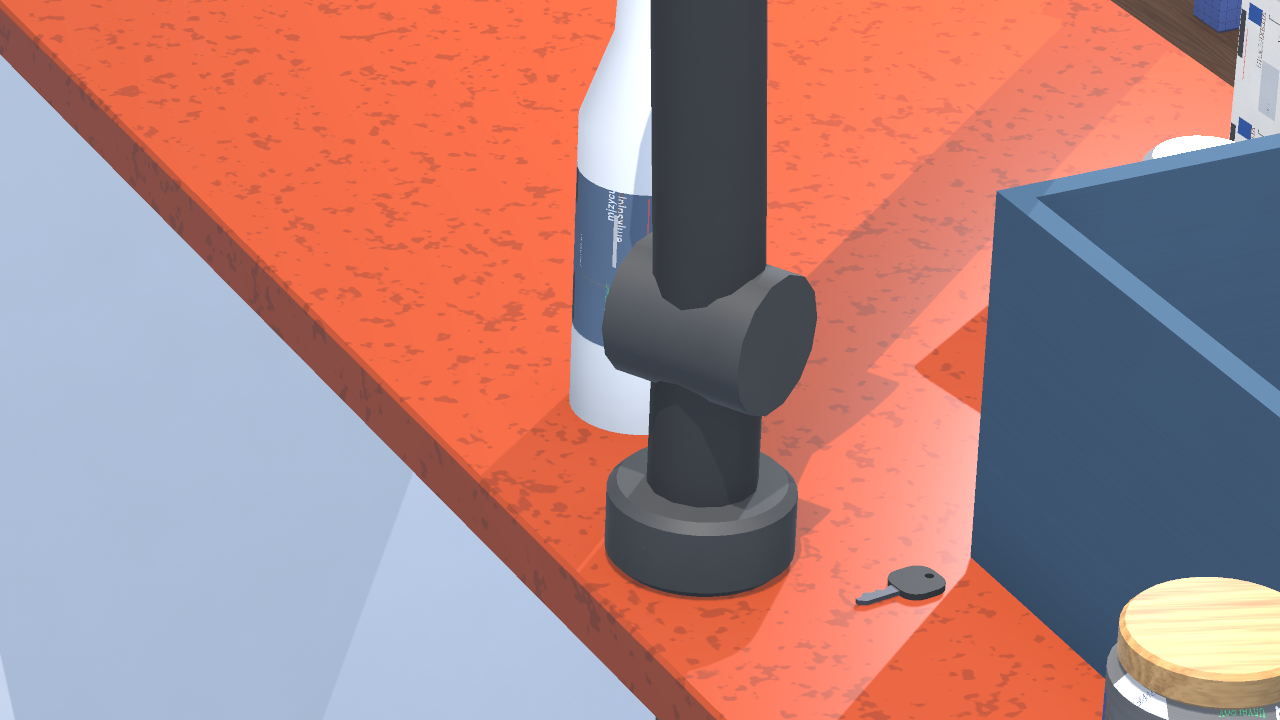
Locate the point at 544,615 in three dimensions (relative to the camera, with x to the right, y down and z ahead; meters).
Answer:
(-0.058, 0.156, 3.468)

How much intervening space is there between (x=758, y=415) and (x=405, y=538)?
1117mm

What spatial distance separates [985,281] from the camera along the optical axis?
2.585m

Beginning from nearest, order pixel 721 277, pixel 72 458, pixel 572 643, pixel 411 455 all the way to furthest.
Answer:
pixel 721 277 < pixel 411 455 < pixel 72 458 < pixel 572 643

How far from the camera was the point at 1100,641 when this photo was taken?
7.464ft

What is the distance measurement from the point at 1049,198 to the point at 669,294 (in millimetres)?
158

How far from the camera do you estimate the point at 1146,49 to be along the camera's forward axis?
110.86 inches

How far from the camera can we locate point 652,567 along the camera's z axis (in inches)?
91.31

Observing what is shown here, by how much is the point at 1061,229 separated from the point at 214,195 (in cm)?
53.0

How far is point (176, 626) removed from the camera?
3338 mm

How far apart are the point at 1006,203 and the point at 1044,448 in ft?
0.329

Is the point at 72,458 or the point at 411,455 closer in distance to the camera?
the point at 411,455

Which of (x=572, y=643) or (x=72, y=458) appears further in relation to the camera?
(x=572, y=643)

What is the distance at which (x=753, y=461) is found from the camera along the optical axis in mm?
2323

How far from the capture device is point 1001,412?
231.3cm

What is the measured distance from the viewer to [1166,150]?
7.885ft

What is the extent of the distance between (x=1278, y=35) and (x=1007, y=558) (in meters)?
0.272

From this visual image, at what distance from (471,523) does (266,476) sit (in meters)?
0.912

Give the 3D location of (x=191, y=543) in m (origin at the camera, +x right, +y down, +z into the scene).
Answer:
(-0.262, 0.107, 3.317)

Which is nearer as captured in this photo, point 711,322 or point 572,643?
point 711,322

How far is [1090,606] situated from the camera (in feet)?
7.470

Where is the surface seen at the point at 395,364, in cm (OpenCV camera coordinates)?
(-10.8, 0.2, 249.4)

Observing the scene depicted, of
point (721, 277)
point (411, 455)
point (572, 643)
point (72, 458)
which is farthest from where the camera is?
point (572, 643)
